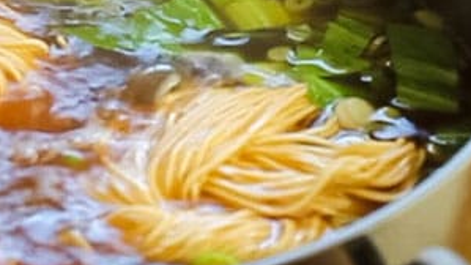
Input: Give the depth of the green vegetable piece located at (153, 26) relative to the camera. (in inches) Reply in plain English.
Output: Relative to the camera, the green vegetable piece located at (153, 26) sits at a depth of 25.4 inches.
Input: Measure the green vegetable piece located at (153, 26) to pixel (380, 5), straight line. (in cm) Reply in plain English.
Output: Taking depth into account, the green vegetable piece located at (153, 26) and pixel (380, 5) are 6.5 centimetres apart.
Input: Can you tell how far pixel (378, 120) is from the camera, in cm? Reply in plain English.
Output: The estimated depth of pixel (378, 120) from the camera is 60.7 centimetres.
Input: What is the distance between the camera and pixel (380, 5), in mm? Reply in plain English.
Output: The camera sees pixel (380, 5) at a depth of 658 millimetres.
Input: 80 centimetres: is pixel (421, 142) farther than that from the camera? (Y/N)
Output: N.
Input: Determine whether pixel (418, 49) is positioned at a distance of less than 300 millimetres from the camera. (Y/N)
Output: N.
